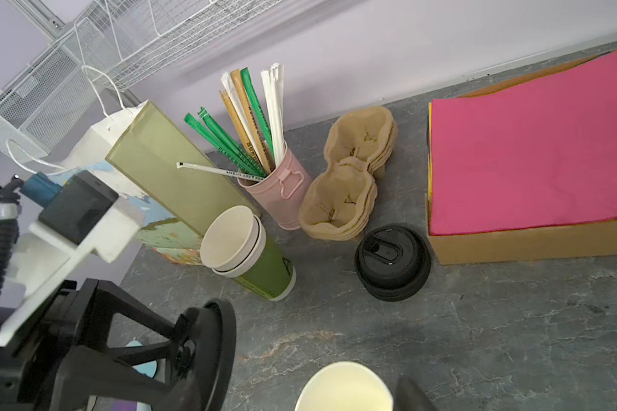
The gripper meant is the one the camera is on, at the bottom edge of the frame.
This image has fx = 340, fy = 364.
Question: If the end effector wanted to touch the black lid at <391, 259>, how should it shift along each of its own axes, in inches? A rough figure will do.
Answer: 5 right / 6 down / 11 forward

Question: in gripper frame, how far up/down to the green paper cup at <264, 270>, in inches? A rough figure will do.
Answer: 7 down

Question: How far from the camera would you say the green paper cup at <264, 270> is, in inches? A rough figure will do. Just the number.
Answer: 18

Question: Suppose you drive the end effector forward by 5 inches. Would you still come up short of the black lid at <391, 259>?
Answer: yep

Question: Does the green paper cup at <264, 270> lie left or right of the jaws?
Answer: left

